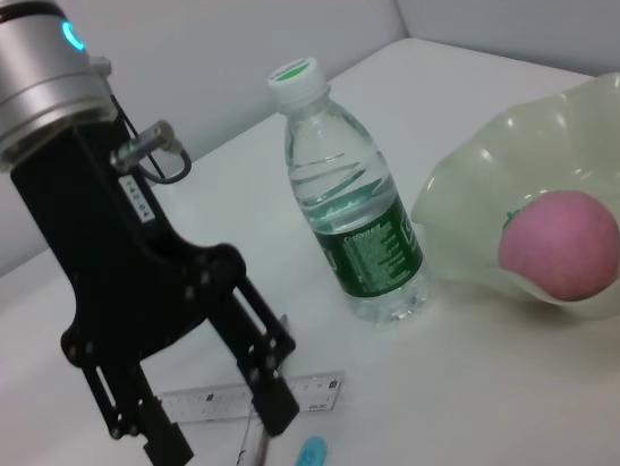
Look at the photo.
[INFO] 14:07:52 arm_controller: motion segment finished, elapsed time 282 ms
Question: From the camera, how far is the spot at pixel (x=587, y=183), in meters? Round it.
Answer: 0.48 m

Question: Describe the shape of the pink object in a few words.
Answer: Round, like a ball

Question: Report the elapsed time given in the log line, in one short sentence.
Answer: The elapsed time was 282 ms.

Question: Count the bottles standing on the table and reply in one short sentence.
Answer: There is one bottle on the table.

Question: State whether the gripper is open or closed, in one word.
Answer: Open

